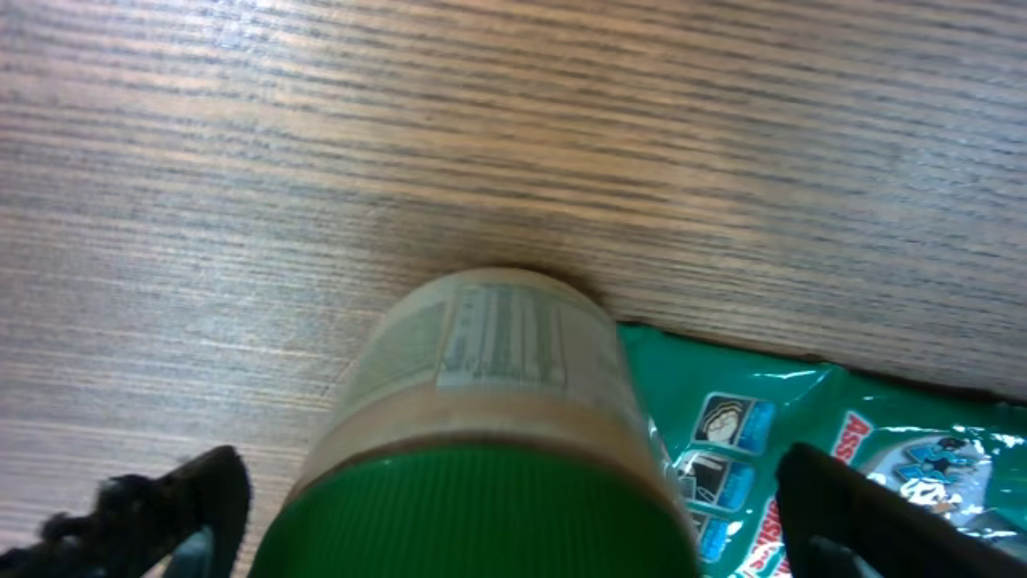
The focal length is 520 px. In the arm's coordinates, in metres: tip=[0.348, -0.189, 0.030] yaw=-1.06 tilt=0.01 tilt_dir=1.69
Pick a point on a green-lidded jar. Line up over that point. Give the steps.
Green-lidded jar: pixel (487, 471)
Where the gripper would land: (514, 350)
Gap right in the image ~ -0.002 m
Gap up in the image ~ 0.021 m (as if seen from straight overhead; perspective puts the point's pixel below the landing spot)
Image right, in the arm's axes = (cos(yaw), sin(yaw)) = (cos(-1.06), sin(-1.06)) = (0.489, -0.872)
Image up, in the arm's axes = (-sin(yaw), cos(yaw)) = (0.872, 0.489)
Move = gap right * image right + gap up * image up = -0.002 * (0.489, -0.872) + 0.021 * (0.872, 0.489) = (0.017, 0.012) m
New position = tip + move = (0.348, -0.189) + (0.017, 0.012) = (0.365, -0.177) m
Distance to move = sqrt(0.017**2 + 0.012**2) = 0.021 m
Already lined up (within 0.02 m)? 0.021 >= 0.02, so no
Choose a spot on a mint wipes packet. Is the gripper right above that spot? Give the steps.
Mint wipes packet: pixel (735, 402)
Where the gripper would land: (514, 350)
Gap right in the image ~ 0.057 m
Gap up in the image ~ -0.013 m
Image right, in the arm's axes = (cos(yaw), sin(yaw)) = (cos(-1.06), sin(-1.06)) = (0.489, -0.872)
Image up, in the arm's axes = (-sin(yaw), cos(yaw)) = (0.872, 0.489)
Move = gap right * image right + gap up * image up = 0.057 * (0.489, -0.872) + (-0.013) * (0.872, 0.489) = (0.017, -0.056) m
New position = tip + move = (0.348, -0.189) + (0.017, -0.056) = (0.365, -0.245) m
Distance to move = sqrt(0.017**2 + (-0.056)**2) = 0.059 m
Lined up (within 0.02 m)? 0.059 >= 0.02, so no
